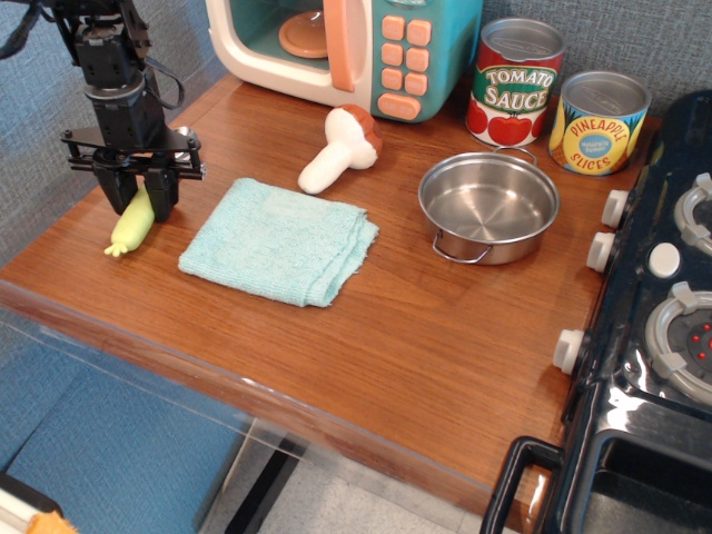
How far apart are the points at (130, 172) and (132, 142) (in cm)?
3.4
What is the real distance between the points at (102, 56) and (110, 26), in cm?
2.5
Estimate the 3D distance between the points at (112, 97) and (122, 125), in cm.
2.6
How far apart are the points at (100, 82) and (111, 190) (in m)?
0.09
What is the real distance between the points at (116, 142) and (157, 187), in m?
0.04
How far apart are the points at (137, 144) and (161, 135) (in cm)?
2.2
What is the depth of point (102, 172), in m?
0.49
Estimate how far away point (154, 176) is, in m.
0.49
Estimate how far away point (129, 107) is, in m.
0.45
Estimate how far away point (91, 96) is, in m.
0.44
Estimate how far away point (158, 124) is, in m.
0.50
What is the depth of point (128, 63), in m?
0.44
